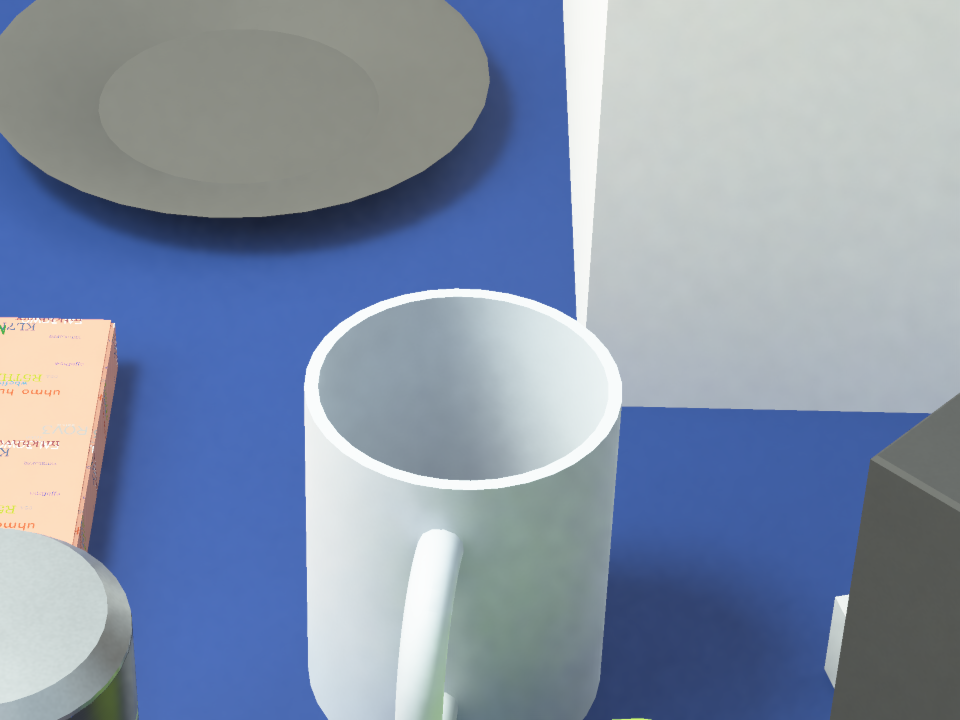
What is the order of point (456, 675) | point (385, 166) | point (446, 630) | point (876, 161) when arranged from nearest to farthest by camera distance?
point (446, 630), point (456, 675), point (876, 161), point (385, 166)

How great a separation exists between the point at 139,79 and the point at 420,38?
88mm

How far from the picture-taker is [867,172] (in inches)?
27.17

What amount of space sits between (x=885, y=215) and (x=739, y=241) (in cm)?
3.8

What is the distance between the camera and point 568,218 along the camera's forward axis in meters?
0.805

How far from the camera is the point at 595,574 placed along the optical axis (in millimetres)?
619

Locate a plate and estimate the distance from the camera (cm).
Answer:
(238, 98), 84.2 cm

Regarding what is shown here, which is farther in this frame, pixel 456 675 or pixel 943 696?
pixel 456 675

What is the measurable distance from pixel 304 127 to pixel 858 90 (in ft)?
0.703

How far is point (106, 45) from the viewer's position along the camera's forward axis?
857 millimetres

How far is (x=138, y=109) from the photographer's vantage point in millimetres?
836

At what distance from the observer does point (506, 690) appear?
0.618 metres

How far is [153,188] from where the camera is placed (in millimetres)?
790

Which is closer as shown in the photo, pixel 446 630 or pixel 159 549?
pixel 446 630

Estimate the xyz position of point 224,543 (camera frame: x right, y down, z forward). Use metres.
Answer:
(-0.064, 0.046, 0.691)

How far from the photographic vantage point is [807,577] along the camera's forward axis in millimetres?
687

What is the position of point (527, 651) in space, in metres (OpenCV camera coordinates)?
(0.011, 0.065, 0.613)

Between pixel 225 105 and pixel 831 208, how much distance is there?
22.3 centimetres
